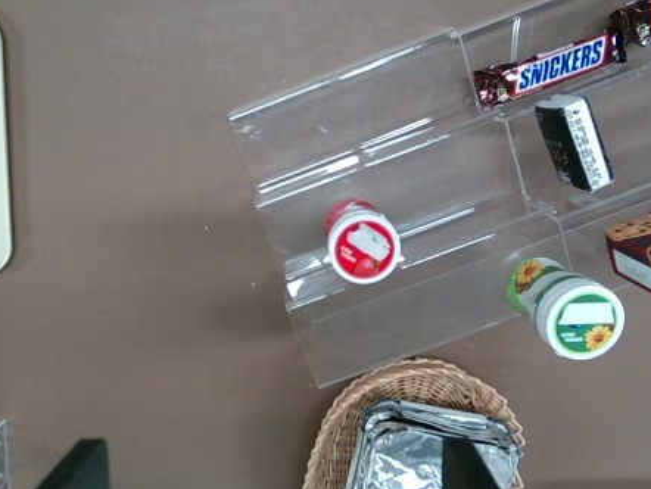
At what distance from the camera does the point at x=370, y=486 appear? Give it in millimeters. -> 567 millimeters
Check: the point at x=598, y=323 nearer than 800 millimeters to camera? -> Yes
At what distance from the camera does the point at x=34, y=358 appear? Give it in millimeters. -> 621 millimeters
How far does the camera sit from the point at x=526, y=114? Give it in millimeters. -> 561 millimeters
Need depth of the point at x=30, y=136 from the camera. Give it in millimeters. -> 564 millimeters
